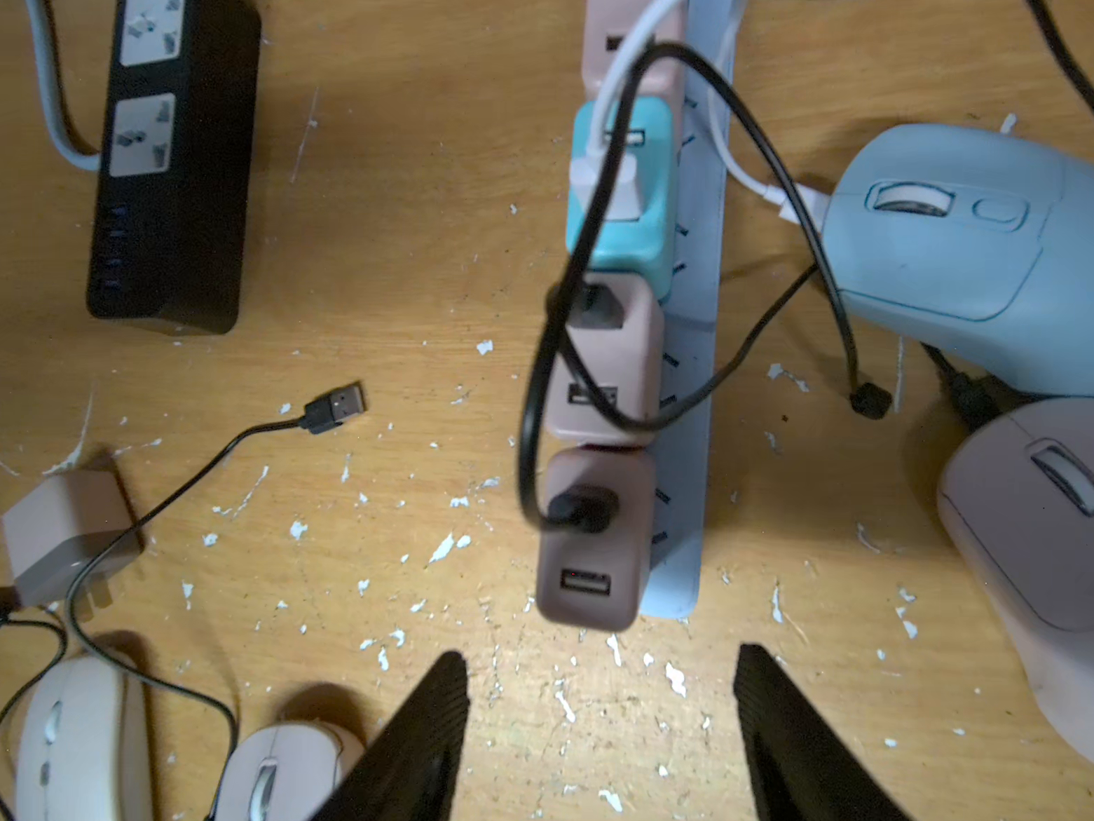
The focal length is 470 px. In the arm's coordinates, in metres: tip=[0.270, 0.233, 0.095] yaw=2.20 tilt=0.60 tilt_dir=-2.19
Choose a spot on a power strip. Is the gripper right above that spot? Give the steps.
Power strip: pixel (680, 571)
Spot straight below the gripper: (608, 640)
Offset right in the picture ≈ 0.016 m
Offset up in the picture ≈ 0.006 m
Picture right, in the arm's axes = (cos(yaw), sin(yaw)) = (cos(2.20), sin(2.20)) = (-0.589, 0.808)
Picture up, in the arm's axes = (-sin(yaw), cos(yaw)) = (-0.808, -0.589)
Move = offset right × picture right + offset up × picture up = 0.016 × (-0.589, 0.808) + 0.006 × (-0.808, -0.589) = (-0.014, 0.009) m
New position = tip + move = (0.270, 0.233) + (-0.014, 0.009) = (0.256, 0.242) m
Length of the move = √((-0.014)² + 0.009²) = 0.017 m
Lined up (within 0.02 m)? 0.017 < 0.02, so yes
